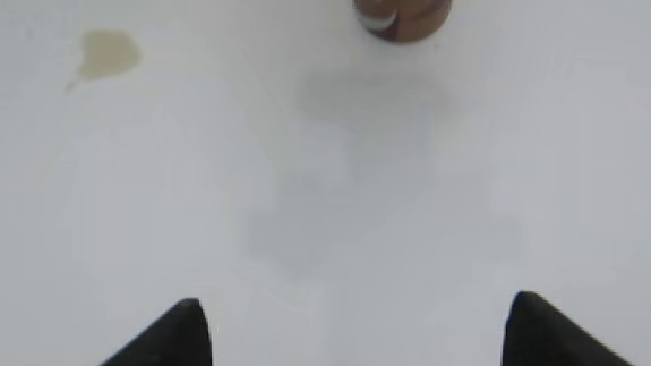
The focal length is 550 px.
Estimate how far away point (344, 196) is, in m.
0.302
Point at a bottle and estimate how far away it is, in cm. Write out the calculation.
Location: (401, 6)
Edge pixels: (356, 7), (450, 7)
Size in the image = 450 - 356 = 94 px
Real size ≈ 4.9 cm
Depth = focal length · real size / size in the image = 550 · 4.9 / 94 = 28.7 cm
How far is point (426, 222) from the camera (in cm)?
29.9
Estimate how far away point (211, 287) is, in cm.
29.8
